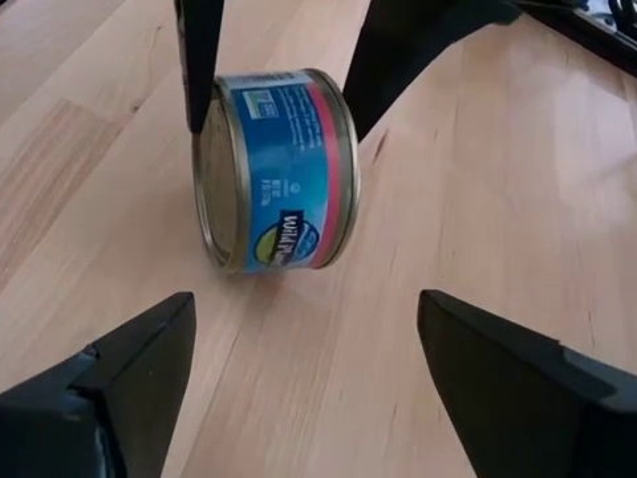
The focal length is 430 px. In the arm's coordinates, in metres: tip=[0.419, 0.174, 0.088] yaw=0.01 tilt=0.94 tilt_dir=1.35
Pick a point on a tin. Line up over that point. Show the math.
Tin: at (278, 179)
Spot straight below the gripper: (223, 386)
Gap right in the picture ≈ -0.003 m
Gap up in the picture ≈ 0.048 m
Picture right, in the arm's axes = (cos(yaw), sin(yaw)) = (cos(0.01), sin(0.01)) = (1.000, 0.010)
Picture up, in the arm's axes = (-sin(yaw), cos(yaw)) = (-0.010, 1.000)
Move = gap right × picture right + gap up × picture up = -0.003 × (1.000, 0.010) + 0.048 × (-0.010, 1.000) = (-0.003, 0.048) m
Target = tip + move = (0.419, 0.174) + (-0.003, 0.048) = (0.416, 0.222) m
Distance to move = √((-0.003)² + 0.048²) = 0.048 m
Lined up before the move (within 0.02 m)? 0.048 ≥ 0.02, so no
